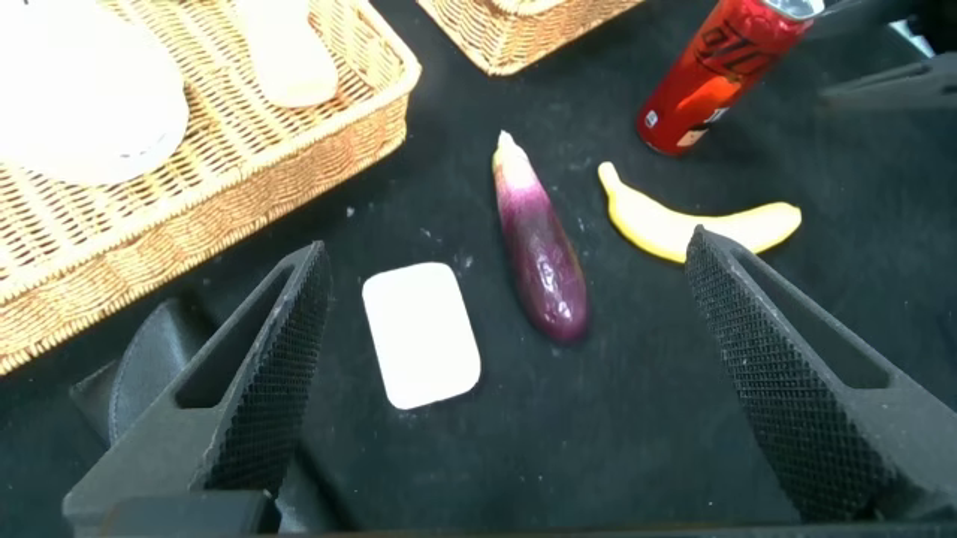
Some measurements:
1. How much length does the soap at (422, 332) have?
Somewhere around 0.086 m.
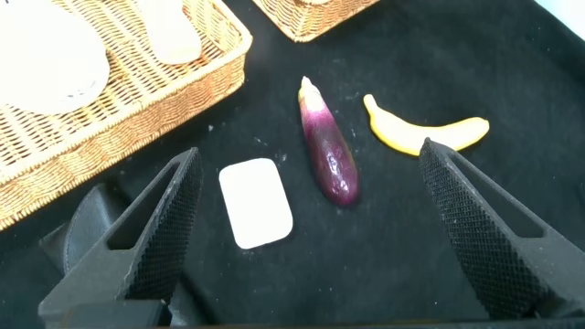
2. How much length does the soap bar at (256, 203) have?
Somewhere around 0.087 m.
